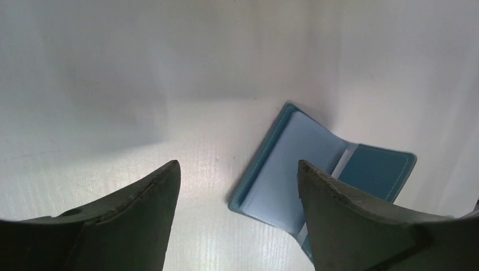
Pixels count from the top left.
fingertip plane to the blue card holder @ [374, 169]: 1.9 centimetres
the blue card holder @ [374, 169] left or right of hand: right
